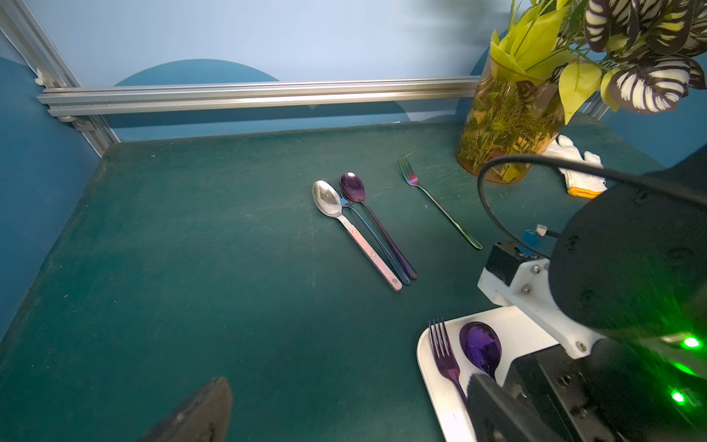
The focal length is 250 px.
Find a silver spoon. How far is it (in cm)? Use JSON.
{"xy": [327, 200], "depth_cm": 38.2}
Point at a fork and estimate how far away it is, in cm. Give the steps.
Location: (403, 163)
Edges: (397, 159), (472, 245)
Size in pixels = sqrt((472 - 397)**2 + (245 - 159)**2) = 114 px
True size ~ 20.7 cm
Depth = focal length * true size / size in pixels = 250 * 20.7 / 114 = 45.4 cm
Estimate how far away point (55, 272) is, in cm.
31.3
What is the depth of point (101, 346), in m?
0.267
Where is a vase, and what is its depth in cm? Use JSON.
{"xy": [514, 123], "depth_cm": 39.2}
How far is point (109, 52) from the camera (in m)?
0.408
